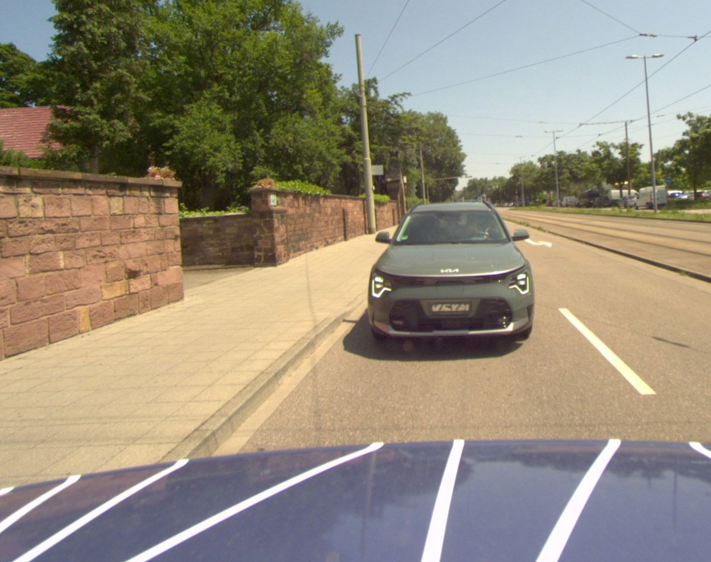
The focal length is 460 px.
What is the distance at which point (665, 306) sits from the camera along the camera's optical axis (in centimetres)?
631

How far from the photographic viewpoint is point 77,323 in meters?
6.57

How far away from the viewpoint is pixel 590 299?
7.27 metres

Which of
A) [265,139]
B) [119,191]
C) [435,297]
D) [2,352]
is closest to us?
[435,297]

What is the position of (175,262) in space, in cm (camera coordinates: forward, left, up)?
(832, 274, 36)

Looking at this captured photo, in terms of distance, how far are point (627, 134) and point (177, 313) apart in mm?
59941

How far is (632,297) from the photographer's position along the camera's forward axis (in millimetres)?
7104

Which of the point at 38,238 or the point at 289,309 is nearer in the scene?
the point at 38,238

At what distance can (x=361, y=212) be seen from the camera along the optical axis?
23575 mm

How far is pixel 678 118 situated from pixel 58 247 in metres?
49.1

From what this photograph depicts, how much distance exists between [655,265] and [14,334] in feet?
35.8

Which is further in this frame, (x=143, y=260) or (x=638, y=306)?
(x=143, y=260)

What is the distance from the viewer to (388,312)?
4633 mm

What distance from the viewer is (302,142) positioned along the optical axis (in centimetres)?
3001

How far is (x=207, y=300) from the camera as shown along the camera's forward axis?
9450 mm

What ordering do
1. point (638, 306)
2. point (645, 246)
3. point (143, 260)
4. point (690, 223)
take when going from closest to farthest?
point (638, 306) → point (143, 260) → point (645, 246) → point (690, 223)

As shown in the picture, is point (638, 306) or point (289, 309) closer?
point (638, 306)

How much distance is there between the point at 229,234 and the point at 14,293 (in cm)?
774

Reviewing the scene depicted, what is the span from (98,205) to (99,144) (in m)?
9.36

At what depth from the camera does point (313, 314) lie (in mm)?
7564

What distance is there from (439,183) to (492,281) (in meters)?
71.2

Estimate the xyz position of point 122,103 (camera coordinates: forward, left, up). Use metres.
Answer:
(15.05, 6.70, 5.39)

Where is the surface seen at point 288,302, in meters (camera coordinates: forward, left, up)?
(8.66, 1.03, -0.33)
